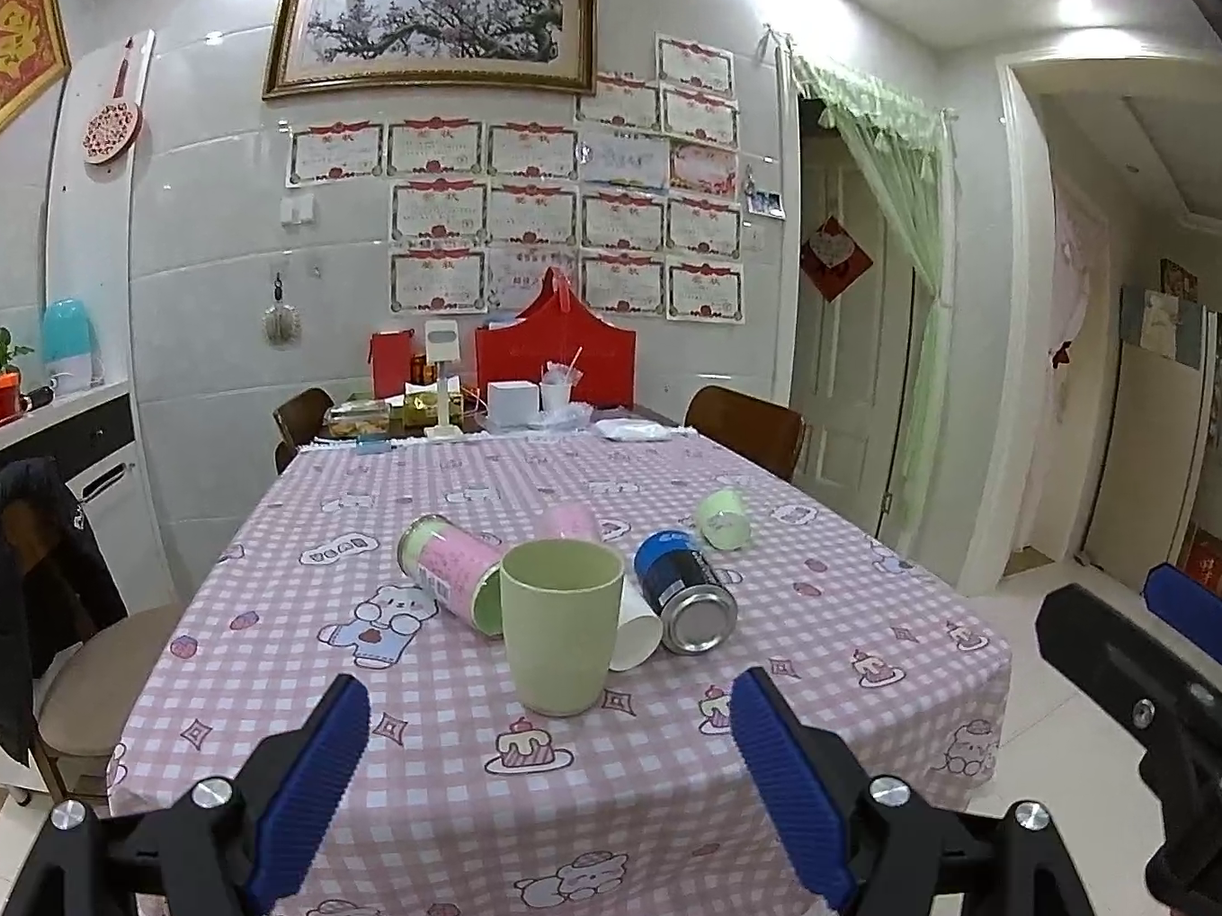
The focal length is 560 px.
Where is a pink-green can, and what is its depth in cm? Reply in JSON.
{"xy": [450, 572], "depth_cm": 45.0}
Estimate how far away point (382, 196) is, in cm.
130.0
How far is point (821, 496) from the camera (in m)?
2.577
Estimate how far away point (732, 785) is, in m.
0.318
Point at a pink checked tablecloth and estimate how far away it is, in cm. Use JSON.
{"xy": [542, 793], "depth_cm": 30.4}
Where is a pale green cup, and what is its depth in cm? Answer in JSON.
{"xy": [559, 627], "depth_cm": 32.9}
